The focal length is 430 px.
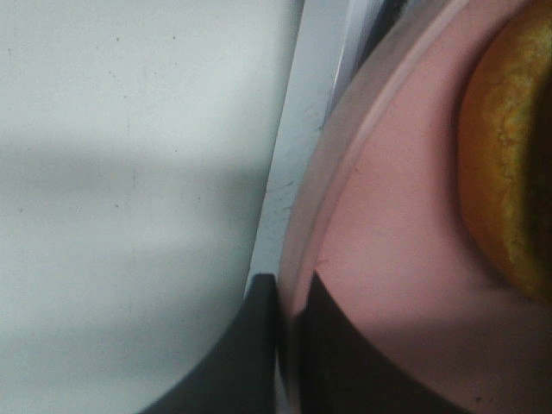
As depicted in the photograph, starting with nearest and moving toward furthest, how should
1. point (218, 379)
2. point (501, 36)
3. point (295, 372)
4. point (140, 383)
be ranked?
point (218, 379), point (295, 372), point (501, 36), point (140, 383)

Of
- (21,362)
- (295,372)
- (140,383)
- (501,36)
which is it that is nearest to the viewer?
(295,372)

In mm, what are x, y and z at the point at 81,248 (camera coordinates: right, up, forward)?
(-73, -22, 163)

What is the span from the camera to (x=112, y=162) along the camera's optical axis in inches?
6.32

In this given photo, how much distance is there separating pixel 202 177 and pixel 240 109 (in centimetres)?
3.3

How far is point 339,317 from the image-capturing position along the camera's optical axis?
0.305 feet

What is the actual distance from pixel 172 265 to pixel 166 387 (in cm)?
6.0

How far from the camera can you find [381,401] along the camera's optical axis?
63 mm

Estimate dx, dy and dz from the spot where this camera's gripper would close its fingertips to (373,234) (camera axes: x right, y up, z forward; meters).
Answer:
(0.028, 0.019, 0.004)

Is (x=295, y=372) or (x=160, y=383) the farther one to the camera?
(x=160, y=383)

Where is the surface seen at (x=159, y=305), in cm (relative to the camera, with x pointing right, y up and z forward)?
(-5.1, -5.0, 18.7)

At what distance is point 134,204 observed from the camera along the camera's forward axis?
6.67 inches

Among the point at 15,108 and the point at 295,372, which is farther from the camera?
the point at 15,108

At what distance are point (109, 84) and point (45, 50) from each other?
0.021m

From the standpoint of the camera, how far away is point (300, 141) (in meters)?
0.159

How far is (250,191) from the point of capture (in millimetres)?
196

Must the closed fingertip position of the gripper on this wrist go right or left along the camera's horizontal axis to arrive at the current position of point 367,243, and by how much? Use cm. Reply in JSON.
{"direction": "right", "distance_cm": 2.6}

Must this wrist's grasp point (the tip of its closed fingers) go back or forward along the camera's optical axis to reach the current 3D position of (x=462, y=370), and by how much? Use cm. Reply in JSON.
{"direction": "forward", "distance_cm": 3.1}

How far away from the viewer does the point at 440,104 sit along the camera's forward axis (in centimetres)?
12.0

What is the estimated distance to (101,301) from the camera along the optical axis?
0.567 ft

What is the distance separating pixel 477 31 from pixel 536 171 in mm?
41

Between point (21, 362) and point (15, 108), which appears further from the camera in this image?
point (21, 362)

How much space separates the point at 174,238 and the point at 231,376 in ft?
0.394

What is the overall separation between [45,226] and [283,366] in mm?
103

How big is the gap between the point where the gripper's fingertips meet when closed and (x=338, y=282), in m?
0.019

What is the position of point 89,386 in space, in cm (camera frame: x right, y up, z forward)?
(-7.7, -8.1, 18.1)

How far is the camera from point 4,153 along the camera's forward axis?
0.142 m
